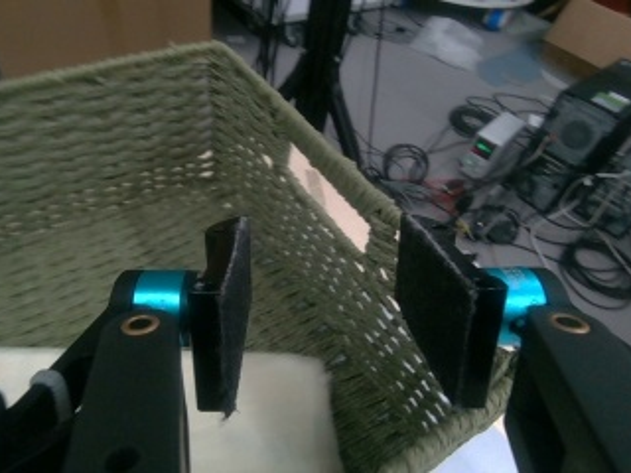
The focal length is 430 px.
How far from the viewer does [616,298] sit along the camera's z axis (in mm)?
1254

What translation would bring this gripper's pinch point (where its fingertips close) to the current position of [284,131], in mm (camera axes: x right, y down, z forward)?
(-17, -66, 127)

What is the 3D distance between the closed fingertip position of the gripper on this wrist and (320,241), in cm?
14.1

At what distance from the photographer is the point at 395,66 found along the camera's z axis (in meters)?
1.993

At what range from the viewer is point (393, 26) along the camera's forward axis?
2254 mm

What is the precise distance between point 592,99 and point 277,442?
1349 mm

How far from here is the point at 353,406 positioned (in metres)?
0.247

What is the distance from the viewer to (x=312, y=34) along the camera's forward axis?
112.5 cm

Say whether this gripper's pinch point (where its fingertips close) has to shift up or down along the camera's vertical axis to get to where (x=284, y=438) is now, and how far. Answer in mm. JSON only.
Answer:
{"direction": "down", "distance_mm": 96}

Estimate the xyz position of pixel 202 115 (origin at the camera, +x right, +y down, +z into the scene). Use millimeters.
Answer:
(-81, -86, 300)

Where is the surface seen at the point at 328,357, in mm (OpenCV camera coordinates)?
(7, 74, 263)

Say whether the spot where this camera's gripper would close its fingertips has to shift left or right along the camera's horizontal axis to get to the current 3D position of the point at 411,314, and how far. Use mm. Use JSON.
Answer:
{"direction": "right", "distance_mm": 26}

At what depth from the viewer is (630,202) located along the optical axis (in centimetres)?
131.8

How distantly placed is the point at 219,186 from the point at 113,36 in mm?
1371

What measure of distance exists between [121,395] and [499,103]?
2.112m

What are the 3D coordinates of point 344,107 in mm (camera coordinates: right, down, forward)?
(81, -375, 1252)

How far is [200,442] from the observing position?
0.689 feet

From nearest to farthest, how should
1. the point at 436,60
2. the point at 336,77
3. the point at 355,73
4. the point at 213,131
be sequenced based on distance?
the point at 213,131 < the point at 336,77 < the point at 355,73 < the point at 436,60

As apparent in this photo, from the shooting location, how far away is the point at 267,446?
214mm

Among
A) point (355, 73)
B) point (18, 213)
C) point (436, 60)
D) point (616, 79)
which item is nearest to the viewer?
point (18, 213)

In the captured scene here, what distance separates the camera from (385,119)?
170.4 cm

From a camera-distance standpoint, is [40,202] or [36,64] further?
[36,64]

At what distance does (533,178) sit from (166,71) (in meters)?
1.383

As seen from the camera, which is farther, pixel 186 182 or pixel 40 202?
pixel 186 182

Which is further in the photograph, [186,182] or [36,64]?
[36,64]

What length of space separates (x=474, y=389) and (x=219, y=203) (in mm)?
269

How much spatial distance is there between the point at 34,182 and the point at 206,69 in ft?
0.431
